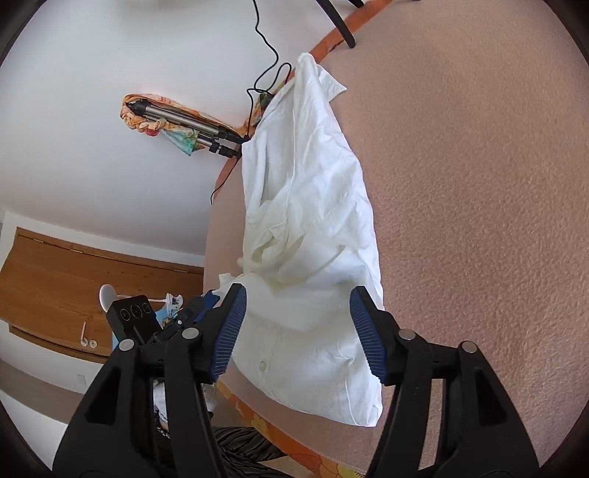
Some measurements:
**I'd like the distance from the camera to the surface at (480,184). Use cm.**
9.7

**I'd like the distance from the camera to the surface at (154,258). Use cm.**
160.5

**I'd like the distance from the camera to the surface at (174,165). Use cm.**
66.4

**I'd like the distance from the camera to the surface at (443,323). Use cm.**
10.2

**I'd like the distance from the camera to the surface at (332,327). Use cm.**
15.3

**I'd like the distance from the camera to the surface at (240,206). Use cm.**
43.0

